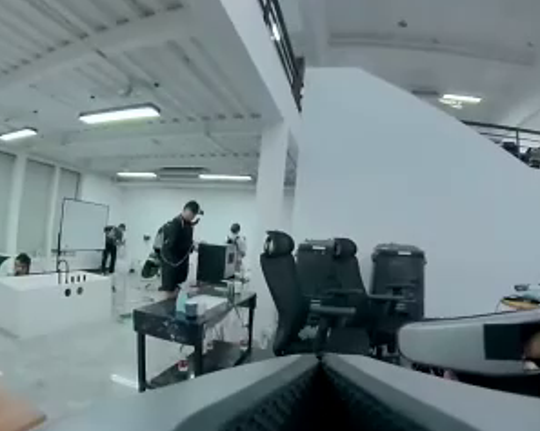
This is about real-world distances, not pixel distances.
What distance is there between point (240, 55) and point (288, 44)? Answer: 6.8 ft
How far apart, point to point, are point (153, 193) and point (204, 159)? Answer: 4.6 ft
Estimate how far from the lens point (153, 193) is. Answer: 19.0 ft
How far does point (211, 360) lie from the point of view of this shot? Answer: 6.6 ft
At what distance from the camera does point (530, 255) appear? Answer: 9.3 ft
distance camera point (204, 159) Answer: 17.8 ft
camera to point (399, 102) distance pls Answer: 11.7 ft
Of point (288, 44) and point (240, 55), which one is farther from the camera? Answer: Point (288, 44)
